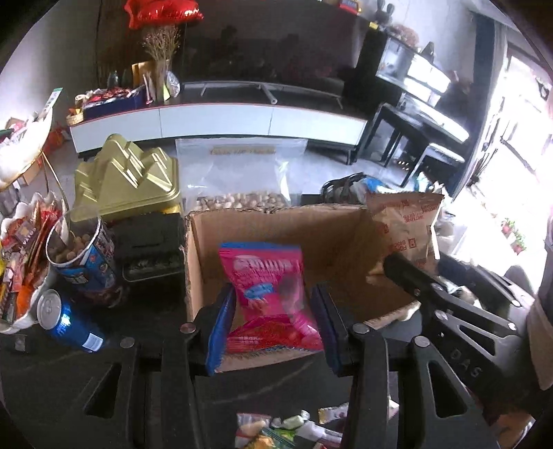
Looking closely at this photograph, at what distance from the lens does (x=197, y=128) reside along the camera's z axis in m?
1.04

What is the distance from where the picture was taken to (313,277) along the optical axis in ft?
1.12

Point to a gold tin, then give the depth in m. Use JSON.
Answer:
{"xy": [128, 176], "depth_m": 0.248}

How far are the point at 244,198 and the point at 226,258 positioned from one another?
24.5 cm

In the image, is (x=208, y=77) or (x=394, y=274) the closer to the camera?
(x=394, y=274)

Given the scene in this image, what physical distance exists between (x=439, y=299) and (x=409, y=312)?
28.2 cm

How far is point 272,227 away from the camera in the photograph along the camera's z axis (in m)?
0.24

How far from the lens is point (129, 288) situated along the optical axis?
0.27 meters

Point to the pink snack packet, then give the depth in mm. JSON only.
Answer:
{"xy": [270, 276], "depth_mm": 120}

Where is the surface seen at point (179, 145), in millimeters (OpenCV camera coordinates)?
(-136, -128, 266)

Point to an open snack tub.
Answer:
[76, 242]

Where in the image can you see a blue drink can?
(66, 318)

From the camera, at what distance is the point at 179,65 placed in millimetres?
903

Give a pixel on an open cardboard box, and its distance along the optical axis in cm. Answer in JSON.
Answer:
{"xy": [277, 214], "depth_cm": 22.9}

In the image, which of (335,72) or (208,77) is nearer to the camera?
(208,77)

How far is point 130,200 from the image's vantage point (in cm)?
26.2

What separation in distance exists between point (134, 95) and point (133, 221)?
105.2cm

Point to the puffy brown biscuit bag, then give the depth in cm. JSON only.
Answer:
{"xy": [404, 221], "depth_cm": 13.0}

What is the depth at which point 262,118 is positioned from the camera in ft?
3.57

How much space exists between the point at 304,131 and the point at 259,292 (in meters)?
1.31

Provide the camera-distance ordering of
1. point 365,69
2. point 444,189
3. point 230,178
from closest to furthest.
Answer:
point 230,178 → point 444,189 → point 365,69

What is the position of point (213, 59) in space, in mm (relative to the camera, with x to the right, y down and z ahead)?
(-372, -1086, 938)

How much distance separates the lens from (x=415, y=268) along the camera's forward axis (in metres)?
0.11
